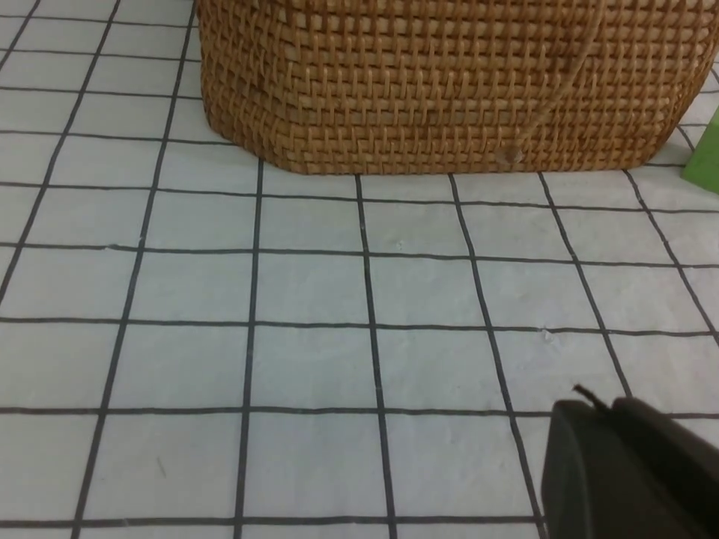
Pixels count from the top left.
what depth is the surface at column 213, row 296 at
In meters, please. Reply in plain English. In camera coordinates, the surface at column 213, row 296 has a depth of 0.27m.
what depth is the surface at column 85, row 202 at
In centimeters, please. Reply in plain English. The surface at column 85, row 202 appears at a camera distance of 31cm.
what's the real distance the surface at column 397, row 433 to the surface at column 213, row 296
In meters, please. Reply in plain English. Straight-line distance, the surface at column 397, row 433 to the surface at column 213, row 296: 0.09m.
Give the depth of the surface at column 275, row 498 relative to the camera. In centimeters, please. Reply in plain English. From where the picture was taken, the surface at column 275, row 498 is about 22cm away.
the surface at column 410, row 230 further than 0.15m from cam Yep
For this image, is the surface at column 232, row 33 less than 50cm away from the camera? Yep
